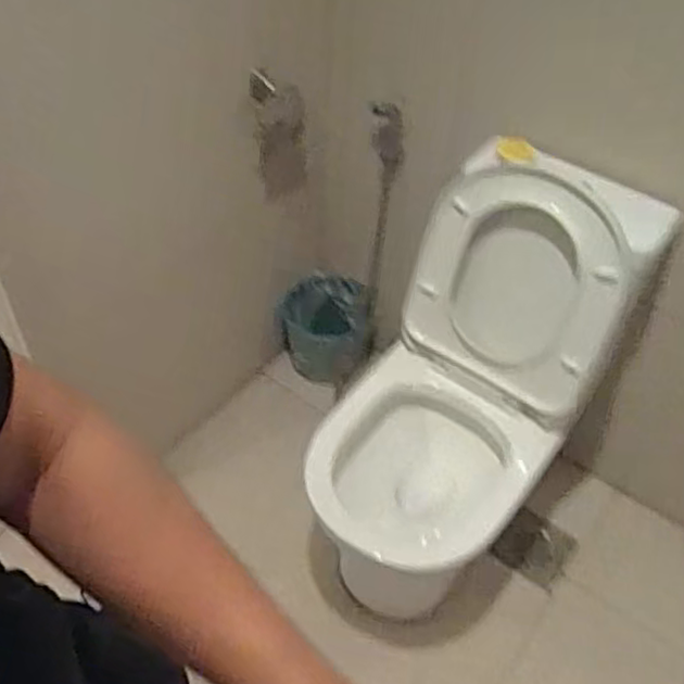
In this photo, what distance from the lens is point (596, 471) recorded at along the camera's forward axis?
1.817 meters

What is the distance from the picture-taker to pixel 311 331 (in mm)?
1959

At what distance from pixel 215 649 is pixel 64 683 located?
215mm

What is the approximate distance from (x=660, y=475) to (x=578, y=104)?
91.4 cm

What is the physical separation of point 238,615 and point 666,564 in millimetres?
1587

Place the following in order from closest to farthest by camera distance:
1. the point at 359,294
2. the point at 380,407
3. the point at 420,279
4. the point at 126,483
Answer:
1. the point at 126,483
2. the point at 420,279
3. the point at 380,407
4. the point at 359,294

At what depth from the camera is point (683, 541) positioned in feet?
5.693

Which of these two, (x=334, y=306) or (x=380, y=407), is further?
(x=334, y=306)

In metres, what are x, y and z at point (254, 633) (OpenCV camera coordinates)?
(-0.050, 0.167, 0.422)

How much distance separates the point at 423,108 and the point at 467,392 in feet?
1.924

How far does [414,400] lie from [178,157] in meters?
0.719

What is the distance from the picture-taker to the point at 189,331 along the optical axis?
5.113ft

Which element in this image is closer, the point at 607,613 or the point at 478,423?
the point at 478,423

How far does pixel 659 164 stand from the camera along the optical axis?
1368 mm

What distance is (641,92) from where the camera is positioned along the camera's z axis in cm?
125.6

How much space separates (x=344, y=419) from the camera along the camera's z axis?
5.217 ft

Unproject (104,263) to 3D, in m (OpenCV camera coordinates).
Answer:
(-0.472, -0.157, 1.444)

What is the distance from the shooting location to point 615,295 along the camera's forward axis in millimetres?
1230

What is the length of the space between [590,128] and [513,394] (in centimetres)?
53.5

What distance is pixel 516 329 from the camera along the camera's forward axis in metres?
1.372

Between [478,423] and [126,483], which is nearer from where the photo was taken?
[126,483]

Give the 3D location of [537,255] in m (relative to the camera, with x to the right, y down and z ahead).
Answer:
(0.342, -0.151, 1.277)

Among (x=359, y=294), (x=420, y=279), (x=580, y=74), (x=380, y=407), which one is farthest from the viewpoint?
(x=359, y=294)
